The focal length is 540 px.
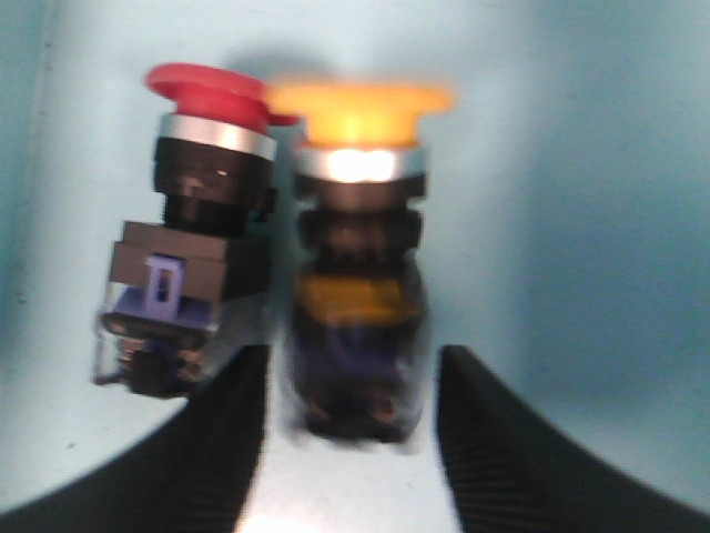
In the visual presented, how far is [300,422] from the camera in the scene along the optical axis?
5.22 inches

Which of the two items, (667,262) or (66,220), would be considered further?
(66,220)

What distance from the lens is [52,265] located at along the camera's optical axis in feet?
0.58

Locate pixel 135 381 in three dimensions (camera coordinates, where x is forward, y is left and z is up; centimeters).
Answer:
(12.9, 5.1, -3.0)

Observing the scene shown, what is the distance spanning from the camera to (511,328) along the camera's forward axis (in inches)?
6.28

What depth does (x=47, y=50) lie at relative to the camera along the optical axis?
18.2cm

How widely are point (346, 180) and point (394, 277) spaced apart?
25mm

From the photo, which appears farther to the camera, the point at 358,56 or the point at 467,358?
the point at 358,56

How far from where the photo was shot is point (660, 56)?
162 mm

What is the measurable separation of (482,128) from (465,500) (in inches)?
4.33

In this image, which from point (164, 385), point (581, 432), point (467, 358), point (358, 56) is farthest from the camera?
point (358, 56)

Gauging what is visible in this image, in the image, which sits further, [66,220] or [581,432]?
[66,220]

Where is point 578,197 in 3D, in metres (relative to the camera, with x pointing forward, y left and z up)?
(0.161, -0.066, 0.016)

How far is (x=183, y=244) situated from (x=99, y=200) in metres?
0.07

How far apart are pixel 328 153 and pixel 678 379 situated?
115mm

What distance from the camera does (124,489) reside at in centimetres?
6.4

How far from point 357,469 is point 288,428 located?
24 mm

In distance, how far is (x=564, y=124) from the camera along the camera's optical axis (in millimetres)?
163

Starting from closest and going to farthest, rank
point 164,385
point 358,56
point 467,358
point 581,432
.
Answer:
point 467,358 → point 164,385 → point 581,432 → point 358,56

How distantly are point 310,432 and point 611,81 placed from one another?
13.2cm

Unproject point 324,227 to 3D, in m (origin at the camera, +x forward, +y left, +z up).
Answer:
(0.125, 0.006, 0.006)

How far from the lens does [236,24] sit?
0.592 ft

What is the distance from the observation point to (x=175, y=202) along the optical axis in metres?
0.13
